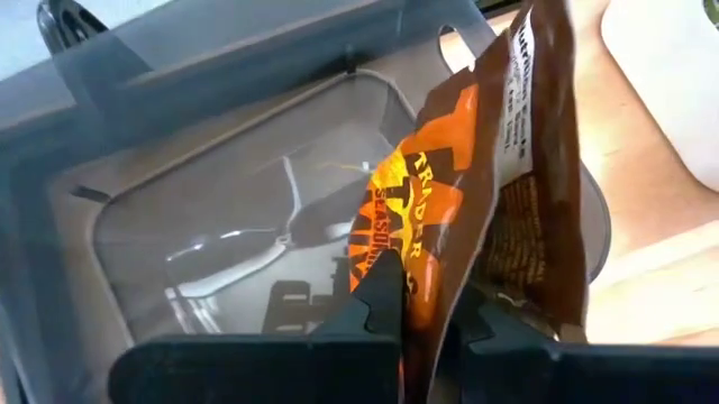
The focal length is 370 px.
Quick one: depth of pixel (171,223)? 18.3 cm
What's the distance to pixel (662,198) from the camera position? 18.2 cm
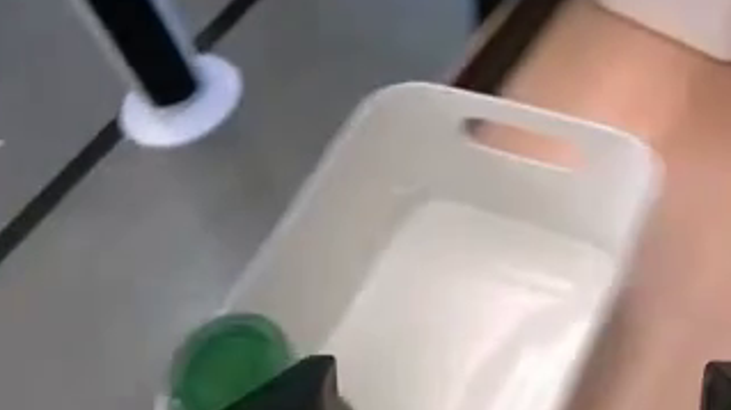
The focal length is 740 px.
Quick one: depth of pixel (33,21)? 215.8 cm
What's the distance to pixel (590,69) from the camera position? 43.4 cm
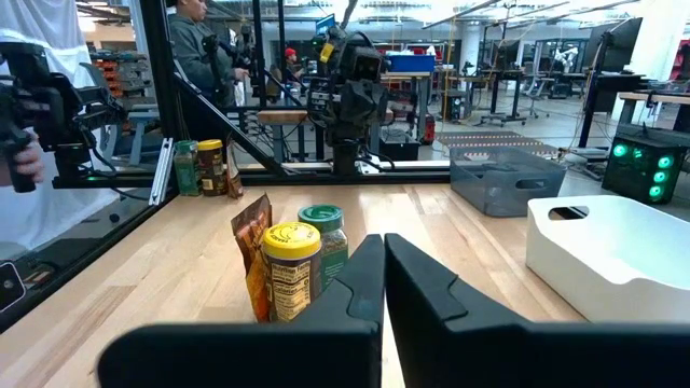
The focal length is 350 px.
Quick one: depth of pixel (648,28)? 314.3 cm
What's the distance to pixel (518,247) from the camera position? 48.4 cm
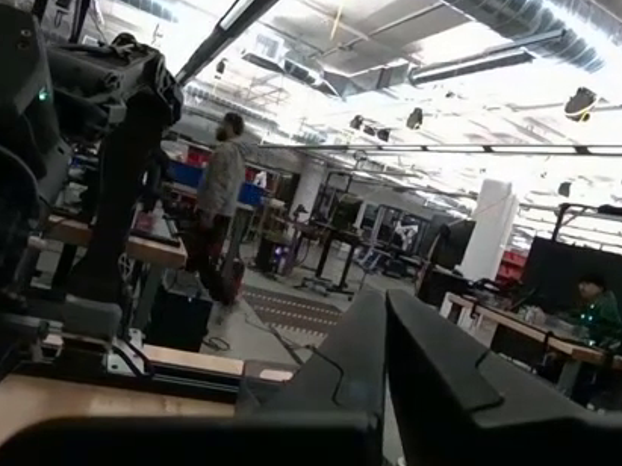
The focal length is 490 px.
Quick one: depth of pixel (209,88)? 587.0 cm
What's the distance to pixel (580,341) from the camera position? 321.3 cm
